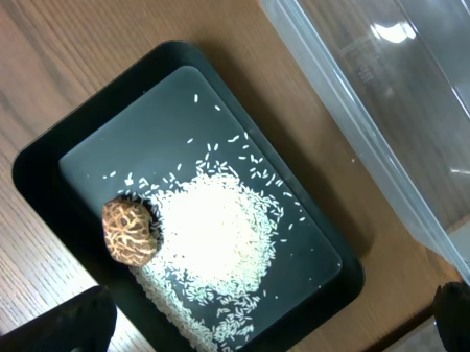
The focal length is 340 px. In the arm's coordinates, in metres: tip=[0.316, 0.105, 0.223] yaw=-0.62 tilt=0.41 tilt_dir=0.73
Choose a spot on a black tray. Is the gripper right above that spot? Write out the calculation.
Black tray: pixel (66, 164)
Spot straight below the gripper: (252, 204)
Error right in the picture ≈ -0.173 m
Error up in the picture ≈ 0.037 m
Picture right, in the arm's axes = (cos(yaw), sin(yaw)) = (cos(-0.62), sin(-0.62)) = (0.814, -0.581)
Picture up, in the arm's axes = (-sin(yaw), cos(yaw)) = (0.581, 0.814)
Move = error right · picture right + error up · picture up = -0.173 · (0.814, -0.581) + 0.037 · (0.581, 0.814) = (-0.119, 0.131) m
New position = tip + move = (0.316, 0.105) + (-0.119, 0.131) = (0.197, 0.236) m
Distance to move = √((-0.119)² + 0.131²) = 0.177 m
Lined up (within 0.02 m)? 0.177 ≥ 0.02, so no
